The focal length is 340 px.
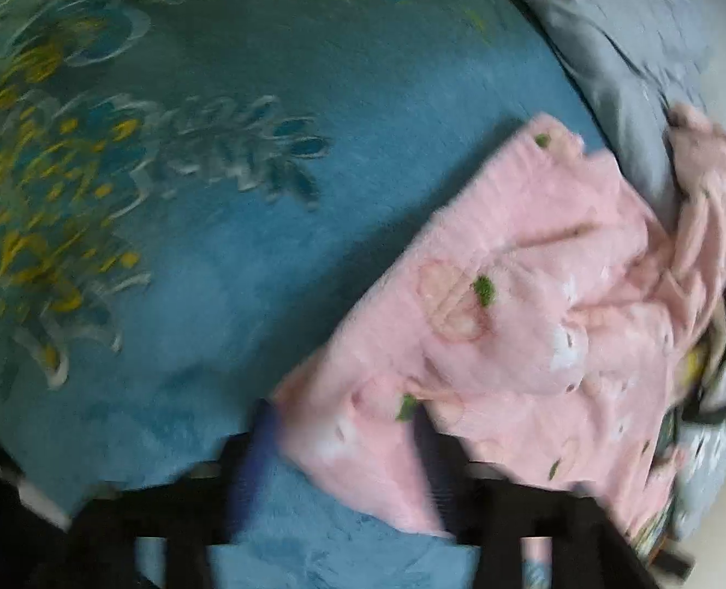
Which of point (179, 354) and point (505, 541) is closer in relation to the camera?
point (505, 541)

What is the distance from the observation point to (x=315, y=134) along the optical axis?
0.170 metres

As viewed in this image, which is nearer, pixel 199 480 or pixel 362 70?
pixel 199 480

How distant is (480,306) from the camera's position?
0.510ft

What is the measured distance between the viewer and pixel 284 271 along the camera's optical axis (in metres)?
0.162

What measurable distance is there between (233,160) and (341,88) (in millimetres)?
83

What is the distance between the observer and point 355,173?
17.8 centimetres

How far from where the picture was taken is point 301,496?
155 mm

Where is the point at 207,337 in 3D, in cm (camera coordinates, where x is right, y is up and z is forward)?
(-7.4, -2.0, 14.6)

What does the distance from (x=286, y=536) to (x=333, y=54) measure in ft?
0.973

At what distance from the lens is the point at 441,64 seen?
20.5 centimetres

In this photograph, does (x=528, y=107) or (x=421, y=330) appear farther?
(x=528, y=107)

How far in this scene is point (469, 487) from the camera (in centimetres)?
6.5

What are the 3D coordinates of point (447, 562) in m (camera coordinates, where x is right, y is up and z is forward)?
(0.071, -0.206, 0.192)

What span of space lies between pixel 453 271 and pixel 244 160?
119 millimetres

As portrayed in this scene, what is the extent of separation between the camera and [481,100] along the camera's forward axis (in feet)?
0.712

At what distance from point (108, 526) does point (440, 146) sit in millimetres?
238
